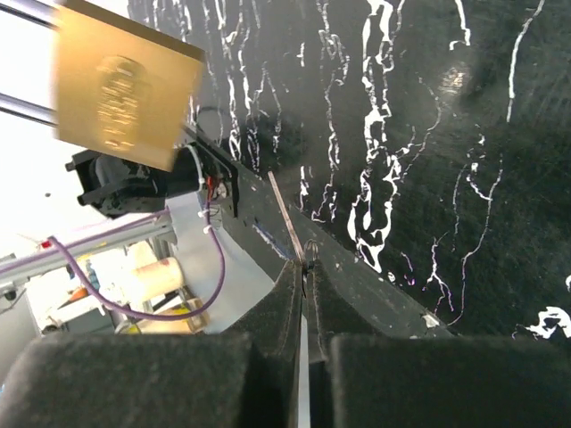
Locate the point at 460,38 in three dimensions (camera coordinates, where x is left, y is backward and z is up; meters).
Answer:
(-0.080, -0.170, 0.080)

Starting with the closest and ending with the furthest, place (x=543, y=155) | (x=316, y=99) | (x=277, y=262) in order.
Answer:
1. (x=543, y=155)
2. (x=316, y=99)
3. (x=277, y=262)

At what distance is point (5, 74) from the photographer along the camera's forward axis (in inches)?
25.20

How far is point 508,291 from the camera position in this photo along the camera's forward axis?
0.187 meters

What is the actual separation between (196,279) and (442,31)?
0.728 m

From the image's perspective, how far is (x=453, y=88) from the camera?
0.181 metres

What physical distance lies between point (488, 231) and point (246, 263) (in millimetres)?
363

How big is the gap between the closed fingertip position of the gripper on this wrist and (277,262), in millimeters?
275

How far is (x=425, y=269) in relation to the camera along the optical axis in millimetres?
233

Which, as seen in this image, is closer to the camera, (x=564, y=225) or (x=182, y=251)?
(x=564, y=225)

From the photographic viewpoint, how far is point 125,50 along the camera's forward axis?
146 millimetres

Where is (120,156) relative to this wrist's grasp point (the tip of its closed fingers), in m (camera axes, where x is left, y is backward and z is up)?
(0.075, -0.028, 0.045)

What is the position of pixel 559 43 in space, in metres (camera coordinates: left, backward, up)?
(-0.103, -0.138, 0.064)

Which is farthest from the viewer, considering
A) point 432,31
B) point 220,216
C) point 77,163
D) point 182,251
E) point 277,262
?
point 182,251

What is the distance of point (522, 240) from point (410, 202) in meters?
0.068

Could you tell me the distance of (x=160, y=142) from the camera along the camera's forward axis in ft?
0.575

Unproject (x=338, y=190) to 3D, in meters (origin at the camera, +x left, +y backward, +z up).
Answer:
(-0.040, -0.288, 0.018)

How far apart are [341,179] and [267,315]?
7.95 inches

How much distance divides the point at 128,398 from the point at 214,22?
410 mm

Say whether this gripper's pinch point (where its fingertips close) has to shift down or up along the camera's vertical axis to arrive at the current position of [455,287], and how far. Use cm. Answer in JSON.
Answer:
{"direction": "down", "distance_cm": 2.3}

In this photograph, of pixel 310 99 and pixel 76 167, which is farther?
pixel 76 167

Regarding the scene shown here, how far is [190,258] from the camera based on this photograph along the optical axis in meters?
0.800

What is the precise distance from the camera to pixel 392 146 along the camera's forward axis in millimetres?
228

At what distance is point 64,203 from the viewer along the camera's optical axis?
0.453 metres

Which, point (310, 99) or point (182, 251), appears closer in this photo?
point (310, 99)

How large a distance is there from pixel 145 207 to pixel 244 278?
160 millimetres

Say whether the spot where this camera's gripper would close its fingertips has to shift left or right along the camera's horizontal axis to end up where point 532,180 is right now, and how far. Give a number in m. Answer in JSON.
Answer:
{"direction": "right", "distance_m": 0.106}
